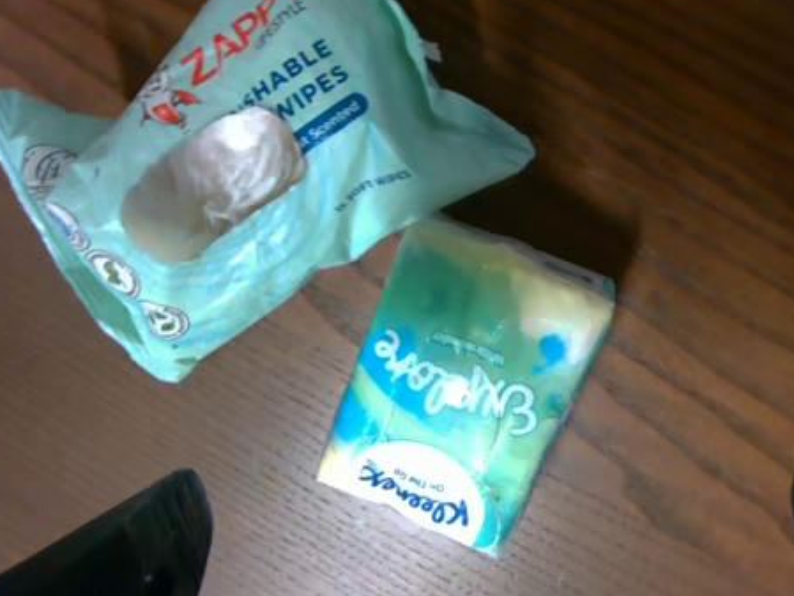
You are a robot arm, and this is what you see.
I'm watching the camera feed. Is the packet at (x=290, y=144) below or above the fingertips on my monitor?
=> Above
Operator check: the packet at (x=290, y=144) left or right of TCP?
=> Left
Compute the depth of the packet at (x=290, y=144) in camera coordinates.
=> Approximately 119 mm
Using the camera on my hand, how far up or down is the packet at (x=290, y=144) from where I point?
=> Up by 50 mm
